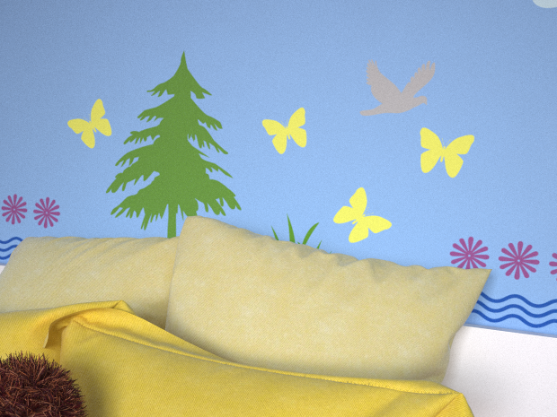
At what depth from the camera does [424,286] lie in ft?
4.55

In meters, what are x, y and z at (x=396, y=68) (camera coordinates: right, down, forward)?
(0.24, -0.29, 1.64)

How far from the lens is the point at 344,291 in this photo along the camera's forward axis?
136 cm

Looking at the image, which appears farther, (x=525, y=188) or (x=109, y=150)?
(x=109, y=150)

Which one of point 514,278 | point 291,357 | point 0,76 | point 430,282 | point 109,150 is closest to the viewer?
point 291,357

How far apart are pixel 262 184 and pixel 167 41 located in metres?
0.41

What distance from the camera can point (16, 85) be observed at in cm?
201

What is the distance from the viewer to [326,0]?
1.71 metres

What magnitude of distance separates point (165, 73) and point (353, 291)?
77cm

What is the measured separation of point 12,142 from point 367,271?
3.46ft

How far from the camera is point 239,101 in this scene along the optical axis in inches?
70.0

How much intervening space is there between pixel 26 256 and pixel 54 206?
0.29 m

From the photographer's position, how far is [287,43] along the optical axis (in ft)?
5.71

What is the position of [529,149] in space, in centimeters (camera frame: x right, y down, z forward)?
(49, -12, 153)

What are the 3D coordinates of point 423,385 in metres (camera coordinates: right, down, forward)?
(0.19, 0.24, 1.04)

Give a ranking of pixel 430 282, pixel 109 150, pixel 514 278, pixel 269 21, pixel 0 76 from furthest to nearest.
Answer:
pixel 0 76 → pixel 109 150 → pixel 269 21 → pixel 514 278 → pixel 430 282

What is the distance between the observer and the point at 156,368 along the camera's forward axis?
3.68ft

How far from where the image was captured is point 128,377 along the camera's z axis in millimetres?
1115

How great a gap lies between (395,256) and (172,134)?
0.59m

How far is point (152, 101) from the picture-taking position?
1.86m

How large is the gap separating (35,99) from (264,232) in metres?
0.69

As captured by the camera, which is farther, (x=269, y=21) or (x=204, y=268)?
(x=269, y=21)

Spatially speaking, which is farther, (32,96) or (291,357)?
(32,96)
